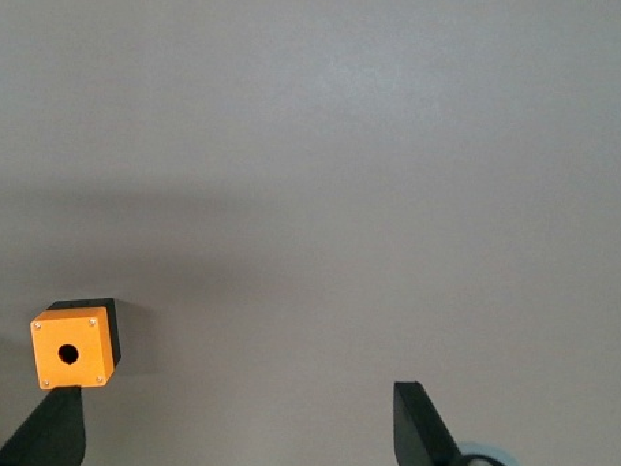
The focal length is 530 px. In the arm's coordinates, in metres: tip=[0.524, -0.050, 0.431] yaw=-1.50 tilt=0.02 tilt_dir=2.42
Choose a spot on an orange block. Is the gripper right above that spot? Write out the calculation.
Orange block: at (71, 339)
Going straight down, the gripper lands at: (266, 200)
Offset right in the image ≈ -0.206 m
Offset up in the image ≈ -0.136 m
Image right, in the arm's axes = (cos(yaw), sin(yaw)) = (cos(-1.50), sin(-1.50)) = (0.071, -0.997)
Image up, in the arm's axes = (-sin(yaw), cos(yaw)) = (0.997, 0.071)
Move = offset right * image right + offset up * image up = -0.206 * (0.071, -0.997) + (-0.136) * (0.997, 0.071) = (-0.150, 0.196) m
New position = tip + move = (0.524, -0.050) + (-0.150, 0.196) = (0.374, 0.146) m
Length of the move = sqrt((-0.150)^2 + 0.196^2) = 0.247 m
Lined up (within 0.02 m)? 0.247 >= 0.02, so no
